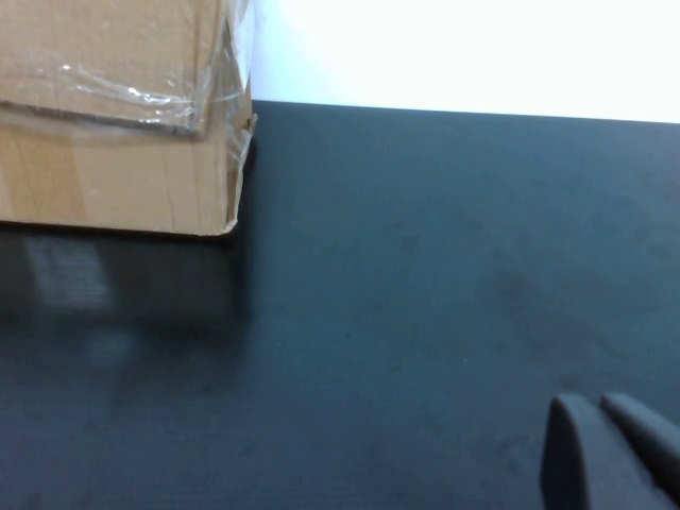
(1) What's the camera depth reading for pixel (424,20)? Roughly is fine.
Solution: 61cm
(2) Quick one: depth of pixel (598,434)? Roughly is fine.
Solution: 10cm
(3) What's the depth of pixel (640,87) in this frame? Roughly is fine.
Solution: 66cm
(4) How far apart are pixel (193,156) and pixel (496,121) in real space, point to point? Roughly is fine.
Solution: 35cm
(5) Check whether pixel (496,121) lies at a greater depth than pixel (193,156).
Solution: yes
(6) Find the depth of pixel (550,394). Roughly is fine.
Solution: 40cm
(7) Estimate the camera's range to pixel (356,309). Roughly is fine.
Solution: 44cm
